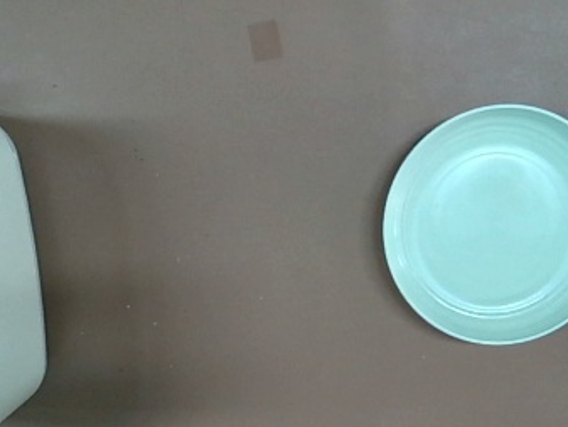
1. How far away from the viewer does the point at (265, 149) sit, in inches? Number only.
21.8
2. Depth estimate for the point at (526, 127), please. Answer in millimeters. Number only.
531
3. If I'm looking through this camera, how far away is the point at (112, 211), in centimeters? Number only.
56.4
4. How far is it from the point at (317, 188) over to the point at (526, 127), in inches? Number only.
7.1
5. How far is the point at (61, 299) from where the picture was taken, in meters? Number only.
0.573
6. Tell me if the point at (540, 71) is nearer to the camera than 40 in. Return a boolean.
True
